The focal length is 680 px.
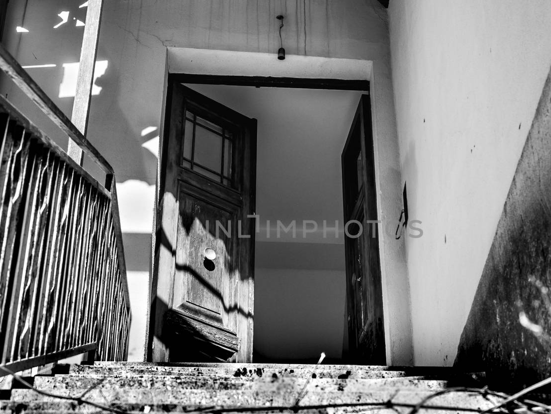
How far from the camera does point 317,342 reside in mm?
10000

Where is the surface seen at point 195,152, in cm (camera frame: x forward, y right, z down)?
(572, -66, -45)

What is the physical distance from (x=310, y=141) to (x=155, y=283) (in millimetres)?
3169

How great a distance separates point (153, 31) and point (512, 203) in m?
3.56

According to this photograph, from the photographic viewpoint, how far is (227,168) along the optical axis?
19.4 ft

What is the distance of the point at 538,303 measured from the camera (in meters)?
2.80

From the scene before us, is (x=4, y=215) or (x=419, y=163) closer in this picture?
(x=4, y=215)

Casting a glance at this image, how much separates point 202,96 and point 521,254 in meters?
3.56

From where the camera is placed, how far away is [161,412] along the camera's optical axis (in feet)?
6.30

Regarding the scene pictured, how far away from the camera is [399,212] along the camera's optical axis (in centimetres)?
522

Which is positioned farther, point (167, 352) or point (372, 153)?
point (372, 153)

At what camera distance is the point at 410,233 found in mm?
4945

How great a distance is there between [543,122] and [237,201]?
3.31 m

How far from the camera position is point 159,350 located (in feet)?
15.4

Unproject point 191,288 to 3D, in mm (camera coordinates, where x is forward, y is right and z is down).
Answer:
(5089, -624, 604)

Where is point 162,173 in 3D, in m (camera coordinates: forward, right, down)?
(5.31, -0.86, -0.26)

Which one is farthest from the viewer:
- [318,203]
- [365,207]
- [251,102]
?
[318,203]

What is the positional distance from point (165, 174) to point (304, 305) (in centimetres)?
520

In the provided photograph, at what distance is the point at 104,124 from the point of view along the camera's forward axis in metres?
5.18

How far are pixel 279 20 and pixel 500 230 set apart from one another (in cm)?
325

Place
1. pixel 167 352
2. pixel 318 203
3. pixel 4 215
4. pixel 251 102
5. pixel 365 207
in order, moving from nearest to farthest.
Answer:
pixel 4 215 < pixel 167 352 < pixel 365 207 < pixel 251 102 < pixel 318 203

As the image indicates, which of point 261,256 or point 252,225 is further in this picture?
point 261,256

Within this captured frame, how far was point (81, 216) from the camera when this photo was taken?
9.78ft
